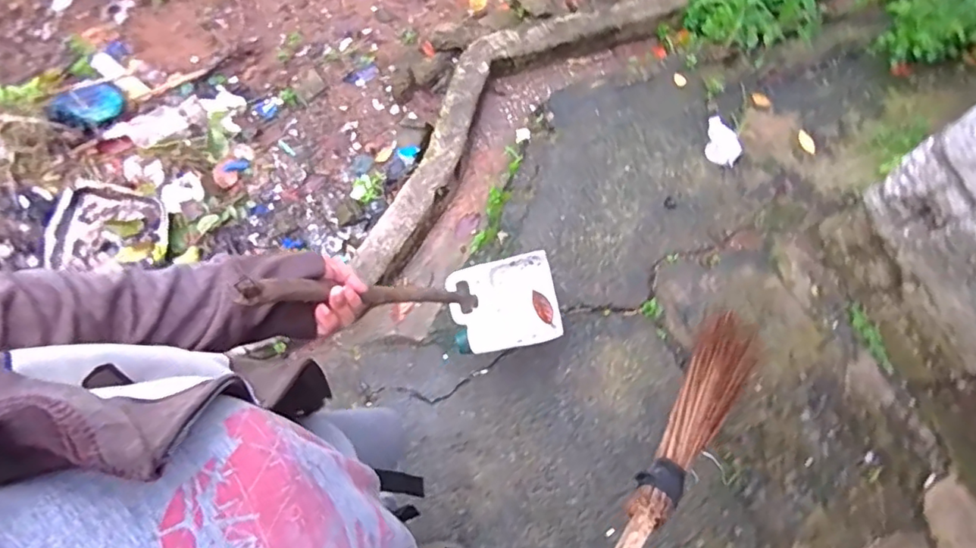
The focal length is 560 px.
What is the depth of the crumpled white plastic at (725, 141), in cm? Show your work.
Edge pixels: (719, 116), (719, 165)
Actual size: about 14.6 cm
Apparent size = 165 - 116 = 49 px
Distance from the camera = focal length * actual size / apparent size = 560 * 14.6 / 49 = 166.9 cm
